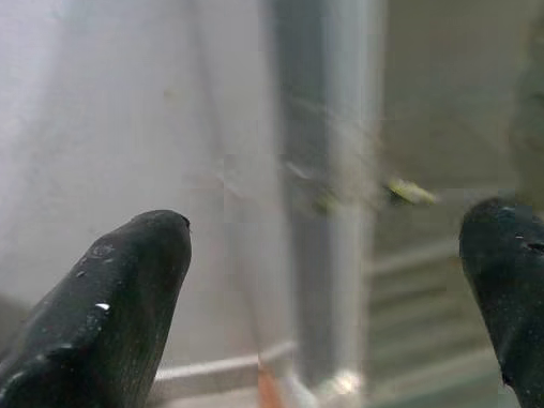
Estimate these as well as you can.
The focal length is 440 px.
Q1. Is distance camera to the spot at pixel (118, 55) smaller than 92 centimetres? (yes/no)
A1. Yes

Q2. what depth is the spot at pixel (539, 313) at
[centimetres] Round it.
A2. 7 centimetres

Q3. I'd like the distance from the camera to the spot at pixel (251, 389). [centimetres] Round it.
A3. 89 centimetres

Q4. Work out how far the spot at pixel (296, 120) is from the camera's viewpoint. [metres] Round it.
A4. 0.14 metres

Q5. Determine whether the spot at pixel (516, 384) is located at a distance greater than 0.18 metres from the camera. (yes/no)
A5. No

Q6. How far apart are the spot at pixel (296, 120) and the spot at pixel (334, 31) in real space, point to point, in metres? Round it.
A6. 0.03 metres

